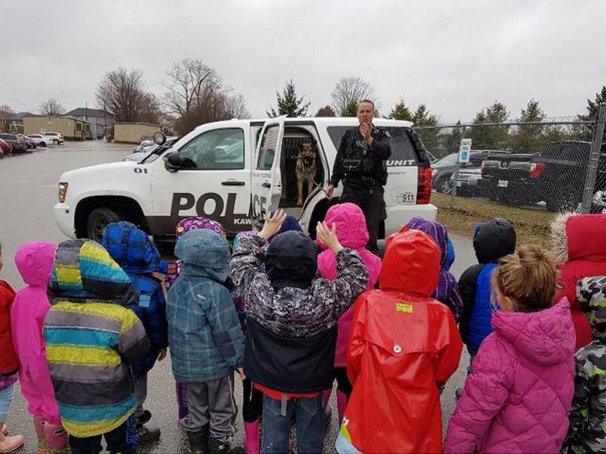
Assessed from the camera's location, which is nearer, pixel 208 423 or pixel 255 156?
pixel 208 423

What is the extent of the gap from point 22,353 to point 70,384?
441mm

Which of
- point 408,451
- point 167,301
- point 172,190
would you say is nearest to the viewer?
point 408,451

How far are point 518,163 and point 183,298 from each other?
11.4 metres

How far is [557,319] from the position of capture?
1.75 meters

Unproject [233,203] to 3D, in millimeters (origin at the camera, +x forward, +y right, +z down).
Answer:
(6035, -992, -331)

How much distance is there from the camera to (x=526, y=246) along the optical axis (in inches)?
82.0

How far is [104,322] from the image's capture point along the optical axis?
2.06m

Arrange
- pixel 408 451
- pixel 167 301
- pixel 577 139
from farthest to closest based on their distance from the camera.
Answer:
pixel 577 139 → pixel 167 301 → pixel 408 451

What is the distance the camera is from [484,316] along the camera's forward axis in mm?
2705

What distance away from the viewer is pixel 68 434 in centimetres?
241

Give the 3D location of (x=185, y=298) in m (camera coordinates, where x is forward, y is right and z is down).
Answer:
(2.33, -0.65, 0.40)

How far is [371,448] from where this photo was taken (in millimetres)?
1833

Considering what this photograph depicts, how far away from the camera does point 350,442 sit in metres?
1.91

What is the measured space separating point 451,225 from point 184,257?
336 inches

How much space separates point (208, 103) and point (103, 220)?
49.4 metres

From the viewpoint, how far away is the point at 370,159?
5.11m

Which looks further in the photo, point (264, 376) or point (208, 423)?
point (208, 423)

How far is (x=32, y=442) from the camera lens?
8.64ft

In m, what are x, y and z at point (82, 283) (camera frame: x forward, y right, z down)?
(2.08, -1.09, 0.28)

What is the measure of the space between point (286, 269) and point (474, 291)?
1.48m

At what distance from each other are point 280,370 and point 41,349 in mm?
1298

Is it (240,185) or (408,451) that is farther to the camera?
(240,185)
